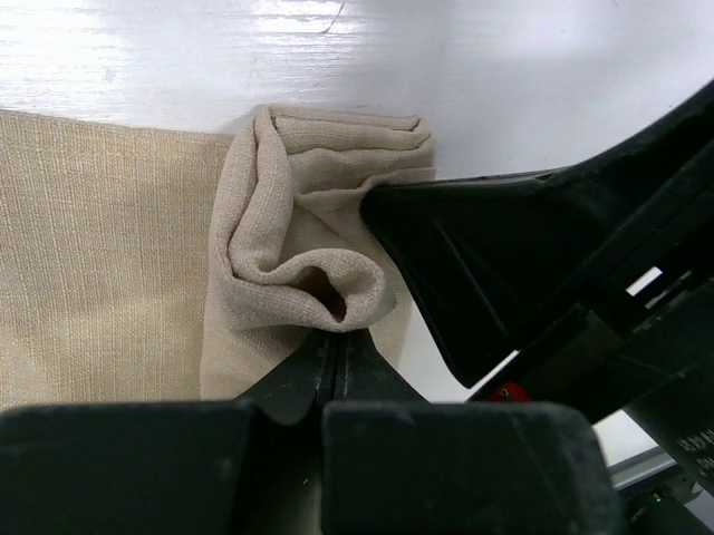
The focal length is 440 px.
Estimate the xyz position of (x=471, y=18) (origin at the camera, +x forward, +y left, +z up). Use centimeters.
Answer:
(16.3, -4.2, 9.6)

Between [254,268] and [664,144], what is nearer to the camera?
[664,144]

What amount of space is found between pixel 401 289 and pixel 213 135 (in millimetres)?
103

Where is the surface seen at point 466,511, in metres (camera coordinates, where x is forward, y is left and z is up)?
(0.029, -0.007, -0.016)

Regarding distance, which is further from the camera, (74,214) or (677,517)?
(677,517)

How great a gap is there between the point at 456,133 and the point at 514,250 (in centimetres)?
8.2

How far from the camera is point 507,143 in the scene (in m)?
0.19

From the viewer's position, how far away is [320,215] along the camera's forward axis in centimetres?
16.3

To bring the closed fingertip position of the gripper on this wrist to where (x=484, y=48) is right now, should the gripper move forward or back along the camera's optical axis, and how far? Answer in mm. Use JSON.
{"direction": "forward", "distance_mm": 21}

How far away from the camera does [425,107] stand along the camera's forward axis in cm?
17.2

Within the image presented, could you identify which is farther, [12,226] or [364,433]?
[12,226]

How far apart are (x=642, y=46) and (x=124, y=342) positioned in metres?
0.26

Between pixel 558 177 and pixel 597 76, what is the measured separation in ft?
0.42

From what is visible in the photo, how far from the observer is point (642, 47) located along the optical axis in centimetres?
19.8

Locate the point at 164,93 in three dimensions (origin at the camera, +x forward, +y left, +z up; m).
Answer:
(0.137, 0.062, 0.057)

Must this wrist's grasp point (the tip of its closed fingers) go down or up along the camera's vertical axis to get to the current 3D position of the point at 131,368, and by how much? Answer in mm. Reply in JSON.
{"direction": "down", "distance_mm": 20}

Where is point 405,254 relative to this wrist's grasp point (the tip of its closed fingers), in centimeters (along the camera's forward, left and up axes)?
(0.5, -2.2, 2.3)

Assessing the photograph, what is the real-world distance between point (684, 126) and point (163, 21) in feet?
0.45

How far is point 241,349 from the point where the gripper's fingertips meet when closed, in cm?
3.7

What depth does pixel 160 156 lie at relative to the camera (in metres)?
0.14

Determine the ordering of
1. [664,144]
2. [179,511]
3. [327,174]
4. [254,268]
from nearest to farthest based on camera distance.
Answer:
[179,511] < [664,144] < [254,268] < [327,174]

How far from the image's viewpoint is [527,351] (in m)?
0.11

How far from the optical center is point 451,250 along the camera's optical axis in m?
0.14

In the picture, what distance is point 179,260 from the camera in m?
0.16

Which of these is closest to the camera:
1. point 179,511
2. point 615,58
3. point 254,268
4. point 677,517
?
point 179,511

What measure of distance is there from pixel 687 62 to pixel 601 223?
0.18 metres

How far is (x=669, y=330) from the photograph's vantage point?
0.271 ft
